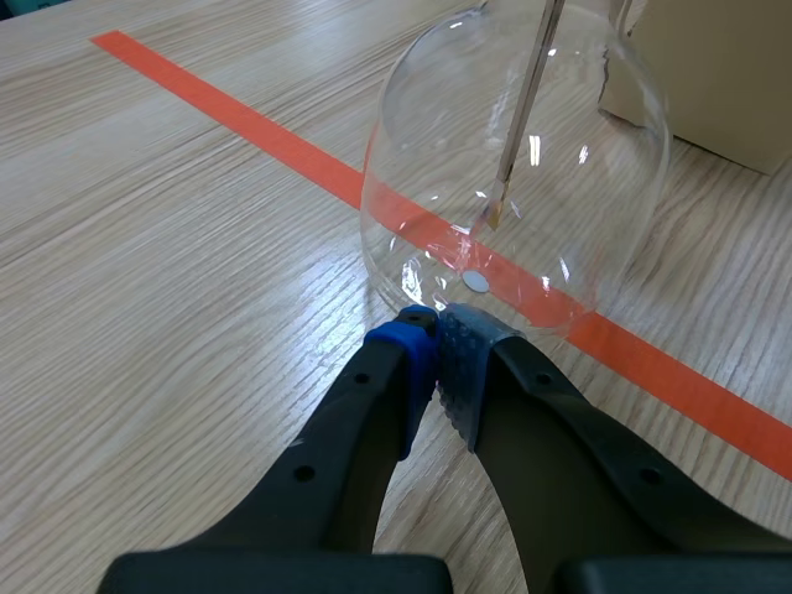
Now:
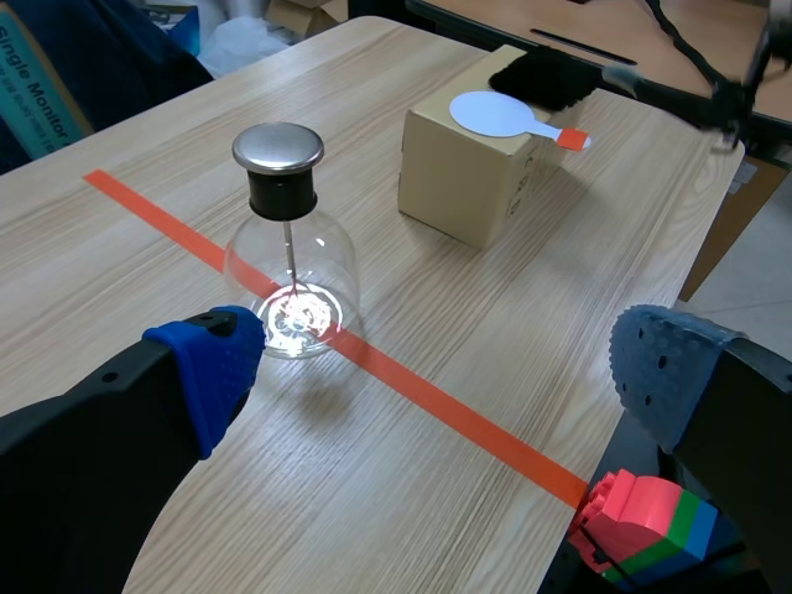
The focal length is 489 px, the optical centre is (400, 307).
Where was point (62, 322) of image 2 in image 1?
[30, 256]
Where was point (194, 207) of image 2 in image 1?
[267, 87]
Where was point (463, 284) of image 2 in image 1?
[755, 227]
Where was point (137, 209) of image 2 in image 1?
[175, 86]
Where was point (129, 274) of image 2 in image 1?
[158, 180]
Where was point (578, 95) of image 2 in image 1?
out of view
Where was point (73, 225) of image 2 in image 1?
[69, 103]
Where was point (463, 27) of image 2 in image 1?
out of view
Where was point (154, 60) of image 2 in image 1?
out of view
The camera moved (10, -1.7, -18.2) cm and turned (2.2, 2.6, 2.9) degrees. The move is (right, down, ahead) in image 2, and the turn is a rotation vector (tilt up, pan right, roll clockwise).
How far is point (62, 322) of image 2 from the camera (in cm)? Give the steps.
In image 1: (30, 256)
Lens distortion: small
Without the rotation = (30, 256) rotated by (-2.2, -2.6, -2.9) degrees = (-7, 293)
Disparity in x = -7 − 62 = -69 px
Pixels from centre = -7 − 400 = -407 px
Depth = (focal length × move right − pixels from centre × move ahead) / disparity = (489 × 10 − (-407) × (-18.2)) / (-69) = (4890 − 7407.4) / (-69) = -2517.4 / (-69) = 36.5 cm
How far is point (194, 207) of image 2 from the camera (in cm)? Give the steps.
In image 1: (267, 87)
Lens distortion: small
Without the rotation = (267, 87) rotated by (-2.2, -2.6, -2.9) degrees = (235, 114)
Disparity in y = 114 − 207 = -93 px
Pixels from centre = 114 − 307 = -193 px
Depth = (focal length × move down − pixels from centre × move ahead) / disparity = (489 × (-1.7) − (-193) × (-18.2)) / (-93) = (-831.3 − 3512.6) / (-93) = -4343.9 / (-93) = 46.7 cm
